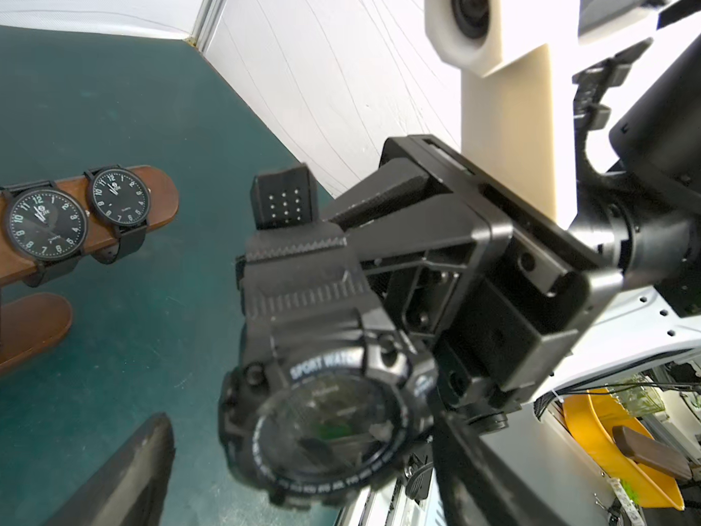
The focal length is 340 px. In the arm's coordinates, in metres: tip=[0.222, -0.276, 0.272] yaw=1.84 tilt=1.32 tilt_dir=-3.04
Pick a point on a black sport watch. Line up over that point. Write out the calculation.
Black sport watch: pixel (324, 422)
Going straight down, the gripper lands at: (304, 434)
Offset right in the image: about -0.006 m, ignoring height (the point only appears right of the landing spot because of the viewpoint)
Offset up in the image: about -0.004 m
Image right, in the arm's axes = (cos(yaw), sin(yaw)) = (cos(1.84), sin(1.84)) = (-0.266, 0.964)
Image up, in the arm's axes = (-sin(yaw), cos(yaw)) = (-0.964, -0.266)
Move = offset right * image right + offset up * image up = -0.006 * (-0.266, 0.964) + (-0.004) * (-0.964, -0.266) = (0.005, -0.005) m
New position = tip + move = (0.222, -0.276) + (0.005, -0.005) = (0.227, -0.281) m
Length of the move = sqrt(0.005^2 + (-0.005)^2) = 0.007 m
Already lined up (within 0.02 m)? 0.007 < 0.02, so yes
